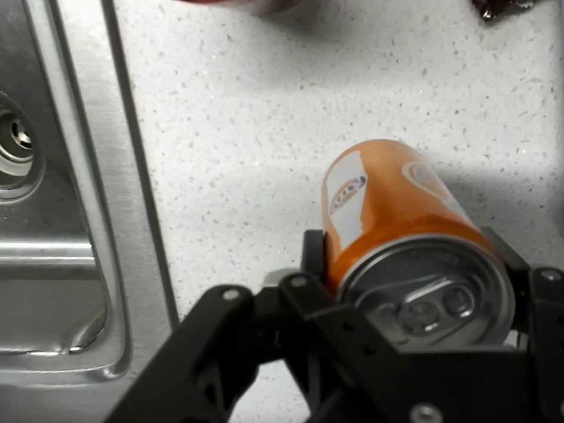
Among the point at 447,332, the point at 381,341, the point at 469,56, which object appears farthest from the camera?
the point at 469,56

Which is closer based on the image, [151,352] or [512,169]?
[512,169]

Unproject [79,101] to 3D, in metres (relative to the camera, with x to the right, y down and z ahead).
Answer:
(-0.112, -0.061, 0.250)

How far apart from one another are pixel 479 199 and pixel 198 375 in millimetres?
194

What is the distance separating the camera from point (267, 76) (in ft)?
0.746

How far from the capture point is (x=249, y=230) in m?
0.265

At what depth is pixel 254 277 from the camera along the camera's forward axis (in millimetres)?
277

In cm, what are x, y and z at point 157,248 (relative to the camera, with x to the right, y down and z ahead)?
(-7.8, 2.3, 27.9)

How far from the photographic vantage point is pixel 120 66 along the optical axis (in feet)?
0.783

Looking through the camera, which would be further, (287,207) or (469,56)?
(287,207)

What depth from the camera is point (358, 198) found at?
0.513 ft

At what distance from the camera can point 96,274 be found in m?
0.421

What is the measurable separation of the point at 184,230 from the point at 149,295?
57mm

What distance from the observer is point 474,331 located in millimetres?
135

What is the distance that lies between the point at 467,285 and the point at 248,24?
0.166 metres

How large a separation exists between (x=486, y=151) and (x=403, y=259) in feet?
0.410

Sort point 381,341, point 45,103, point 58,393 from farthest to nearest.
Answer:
point 45,103 > point 58,393 > point 381,341

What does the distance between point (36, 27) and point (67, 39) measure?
0.020 m

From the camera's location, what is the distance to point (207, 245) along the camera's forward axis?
0.274 metres

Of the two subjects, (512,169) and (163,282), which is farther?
(163,282)

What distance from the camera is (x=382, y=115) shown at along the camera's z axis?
22.4 cm

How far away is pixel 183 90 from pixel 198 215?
7.4 centimetres

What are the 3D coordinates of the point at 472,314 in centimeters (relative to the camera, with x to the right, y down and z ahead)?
(6.1, 3.3, 13.4)
